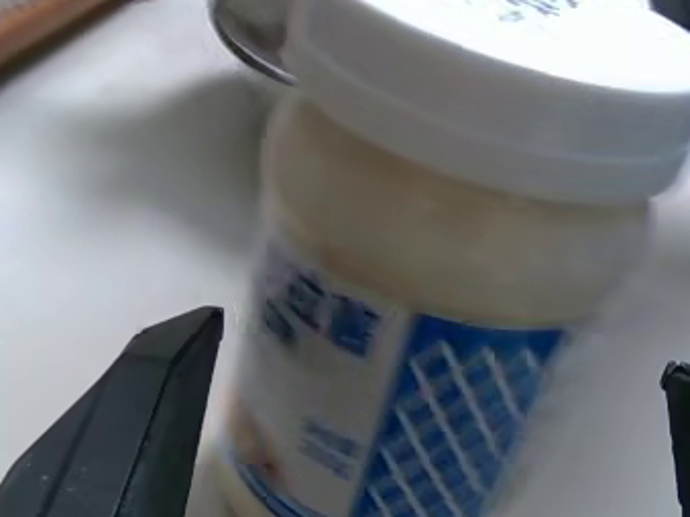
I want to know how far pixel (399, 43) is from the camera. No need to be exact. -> 4in.
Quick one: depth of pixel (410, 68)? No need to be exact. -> 4in.
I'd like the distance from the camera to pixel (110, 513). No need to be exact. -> 3in.
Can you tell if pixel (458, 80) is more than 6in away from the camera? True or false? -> False.
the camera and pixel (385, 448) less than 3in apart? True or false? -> False.
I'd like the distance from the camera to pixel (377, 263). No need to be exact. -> 4in.
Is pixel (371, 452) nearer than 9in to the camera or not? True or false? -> True.
